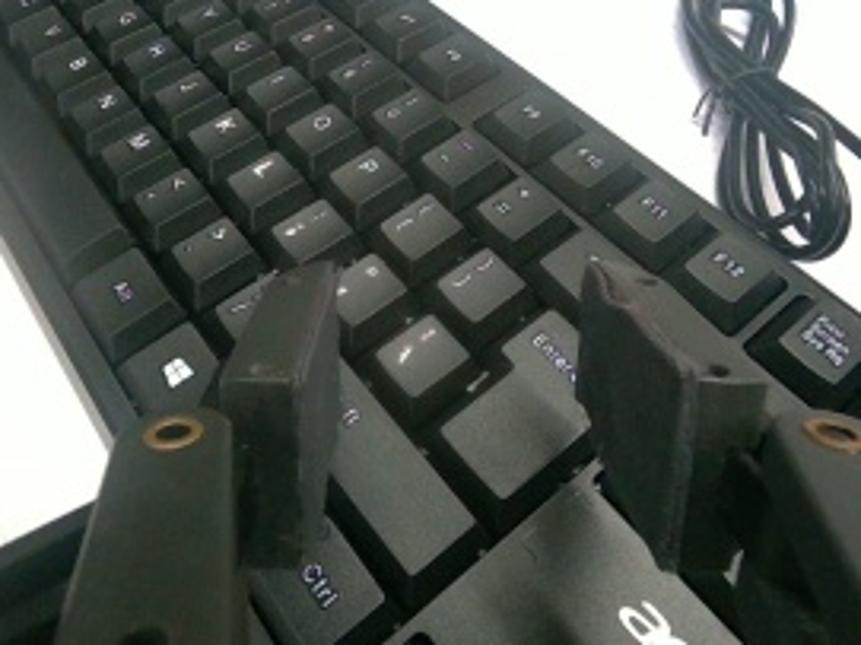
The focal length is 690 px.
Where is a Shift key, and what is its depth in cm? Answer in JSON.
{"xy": [408, 522], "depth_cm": 11.4}
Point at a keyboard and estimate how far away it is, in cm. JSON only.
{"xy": [230, 115], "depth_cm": 16.9}
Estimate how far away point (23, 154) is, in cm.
16.8
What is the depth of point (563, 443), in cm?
12.0
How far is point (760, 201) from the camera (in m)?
0.171
